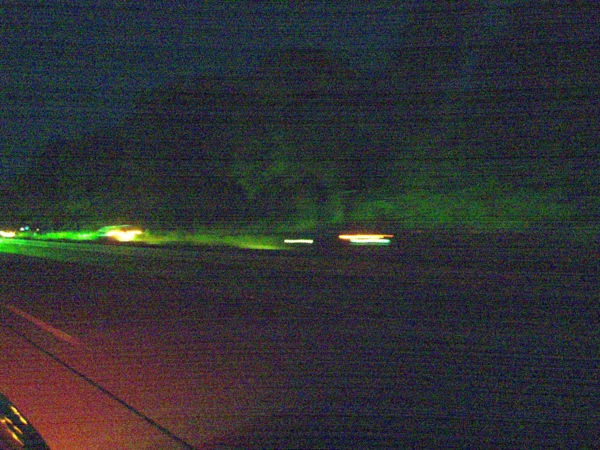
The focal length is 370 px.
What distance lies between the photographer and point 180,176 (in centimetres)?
4167

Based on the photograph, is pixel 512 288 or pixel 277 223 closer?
pixel 512 288

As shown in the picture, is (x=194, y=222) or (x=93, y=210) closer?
(x=194, y=222)

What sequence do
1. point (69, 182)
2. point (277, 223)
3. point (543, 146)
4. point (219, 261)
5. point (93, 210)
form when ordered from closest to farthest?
point (219, 261) → point (543, 146) → point (277, 223) → point (93, 210) → point (69, 182)

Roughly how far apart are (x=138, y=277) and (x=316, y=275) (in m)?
6.38

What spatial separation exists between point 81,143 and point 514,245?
66835mm

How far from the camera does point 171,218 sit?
51015 mm

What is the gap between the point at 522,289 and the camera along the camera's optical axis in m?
5.41

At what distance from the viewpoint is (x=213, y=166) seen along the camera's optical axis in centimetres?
4551

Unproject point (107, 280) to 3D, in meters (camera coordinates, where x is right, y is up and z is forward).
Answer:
(-5.62, -1.57, 10.97)

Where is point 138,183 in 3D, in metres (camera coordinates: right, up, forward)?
(-21.53, 5.40, 50.18)

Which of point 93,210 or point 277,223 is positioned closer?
point 277,223

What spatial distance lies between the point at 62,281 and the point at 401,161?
20.5 meters

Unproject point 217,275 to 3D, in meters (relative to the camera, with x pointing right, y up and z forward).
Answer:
(-2.22, -1.31, 10.10)

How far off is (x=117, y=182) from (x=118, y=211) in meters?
7.12

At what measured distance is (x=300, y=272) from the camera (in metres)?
8.19

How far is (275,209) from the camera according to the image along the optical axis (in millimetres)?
44298

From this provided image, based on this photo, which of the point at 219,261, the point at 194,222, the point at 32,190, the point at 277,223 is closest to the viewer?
the point at 219,261

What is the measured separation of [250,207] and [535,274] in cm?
3727

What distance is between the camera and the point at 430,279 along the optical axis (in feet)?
20.7

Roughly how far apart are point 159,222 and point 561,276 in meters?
51.9

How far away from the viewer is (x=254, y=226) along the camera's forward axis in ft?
128

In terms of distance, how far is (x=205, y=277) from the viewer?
10.1 metres
